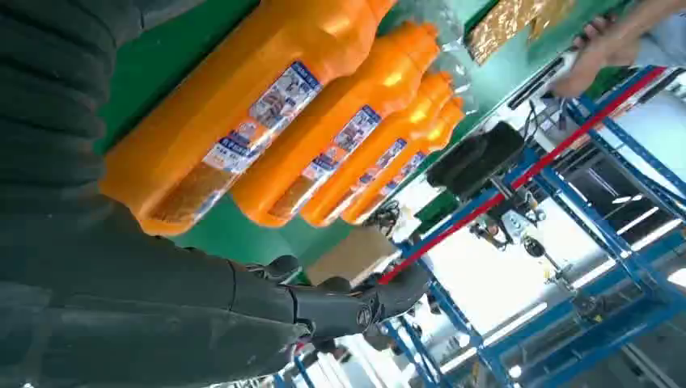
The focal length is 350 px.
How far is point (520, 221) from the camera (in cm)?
366.2
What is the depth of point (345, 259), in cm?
100.2
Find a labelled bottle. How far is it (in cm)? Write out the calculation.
Pixel: (408, 121)
Edge pixels: (311, 225), (450, 77)
Span in the image = sqrt((450 - 311)^2 + (225 - 77)^2) = 203 px
Physical span ≈ 28.0 cm
Distance = focal length * physical span / span in the image = 350 * 28.0 / 203 = 48.3 cm
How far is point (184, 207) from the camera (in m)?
0.277
